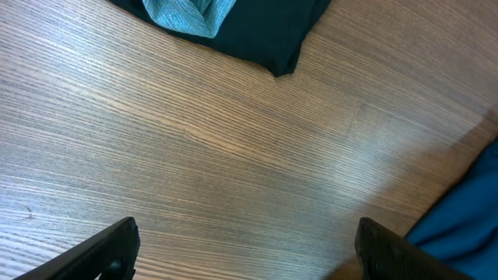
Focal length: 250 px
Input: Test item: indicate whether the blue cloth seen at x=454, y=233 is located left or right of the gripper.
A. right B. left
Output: A
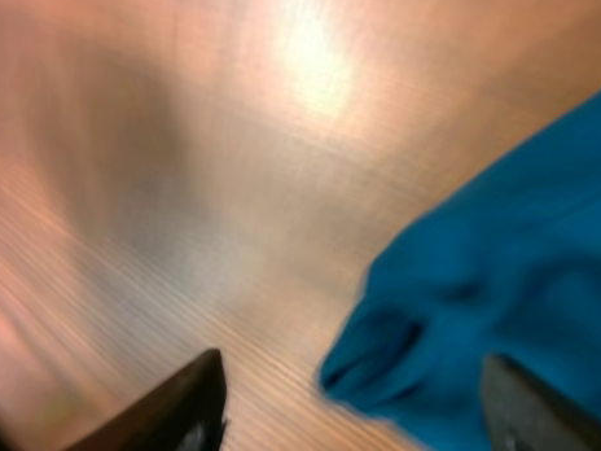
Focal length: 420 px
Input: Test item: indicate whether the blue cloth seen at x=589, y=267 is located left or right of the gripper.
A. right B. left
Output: A
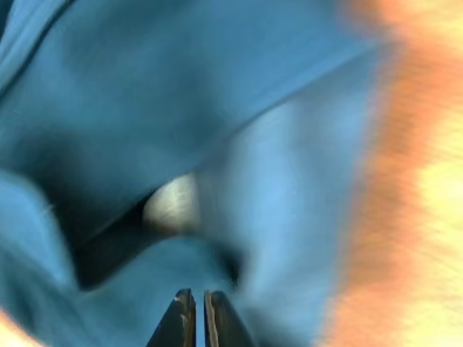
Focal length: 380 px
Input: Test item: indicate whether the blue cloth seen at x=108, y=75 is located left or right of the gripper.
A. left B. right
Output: A
